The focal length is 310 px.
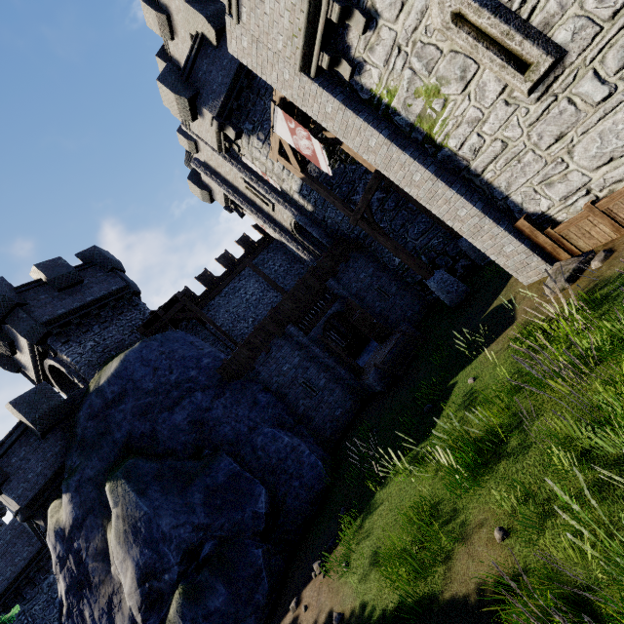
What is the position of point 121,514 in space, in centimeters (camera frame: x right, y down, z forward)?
(-582, 618, 952)

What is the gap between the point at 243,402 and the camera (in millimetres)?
12438

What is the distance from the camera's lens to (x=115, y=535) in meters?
9.34

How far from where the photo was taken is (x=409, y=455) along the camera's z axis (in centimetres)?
743

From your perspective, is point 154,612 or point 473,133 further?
point 154,612

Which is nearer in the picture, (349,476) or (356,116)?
(356,116)

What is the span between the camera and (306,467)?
10836mm

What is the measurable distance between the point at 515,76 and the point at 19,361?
80.4ft

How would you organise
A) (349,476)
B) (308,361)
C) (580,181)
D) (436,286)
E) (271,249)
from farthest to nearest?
(271,249) > (308,361) > (436,286) > (349,476) > (580,181)

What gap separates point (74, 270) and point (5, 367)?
715cm

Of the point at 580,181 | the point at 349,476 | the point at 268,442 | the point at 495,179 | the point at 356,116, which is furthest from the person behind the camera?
the point at 268,442

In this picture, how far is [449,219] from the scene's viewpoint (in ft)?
28.0

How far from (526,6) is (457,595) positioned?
894 centimetres

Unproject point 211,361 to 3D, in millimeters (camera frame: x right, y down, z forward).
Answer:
(-4457, 2175, 13781)

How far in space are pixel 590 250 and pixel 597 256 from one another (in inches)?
28.7

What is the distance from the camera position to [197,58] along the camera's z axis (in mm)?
14922

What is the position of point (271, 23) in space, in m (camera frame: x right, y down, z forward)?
(-0.99, -7.07, 7.65)

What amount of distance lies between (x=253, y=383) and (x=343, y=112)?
10.2m

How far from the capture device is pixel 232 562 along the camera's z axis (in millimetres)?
8453

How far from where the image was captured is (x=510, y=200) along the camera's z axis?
7.62m

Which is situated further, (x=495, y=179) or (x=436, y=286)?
(x=436, y=286)

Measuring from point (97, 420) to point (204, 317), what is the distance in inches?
264

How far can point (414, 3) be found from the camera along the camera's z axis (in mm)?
6027
